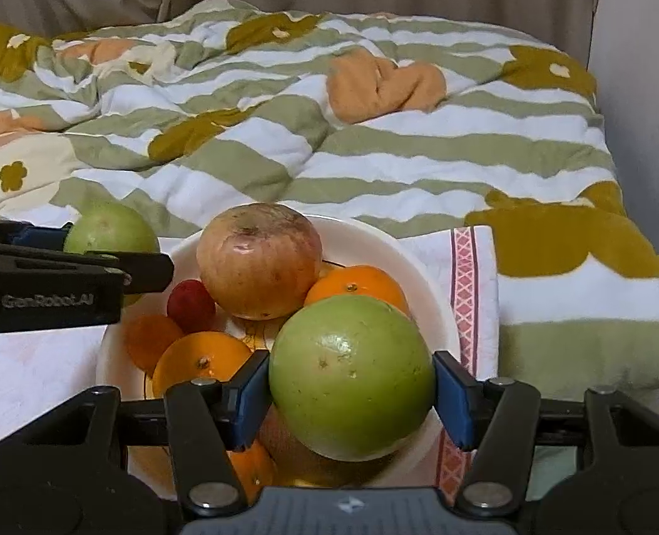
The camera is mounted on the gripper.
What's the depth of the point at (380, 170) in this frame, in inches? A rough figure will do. 27 inches
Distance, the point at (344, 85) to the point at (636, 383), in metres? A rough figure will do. 0.65 metres
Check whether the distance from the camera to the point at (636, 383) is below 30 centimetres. No
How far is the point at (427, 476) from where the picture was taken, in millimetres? 216 millimetres
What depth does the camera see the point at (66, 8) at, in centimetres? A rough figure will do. 117 centimetres
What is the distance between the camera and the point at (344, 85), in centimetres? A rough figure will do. 77 centimetres
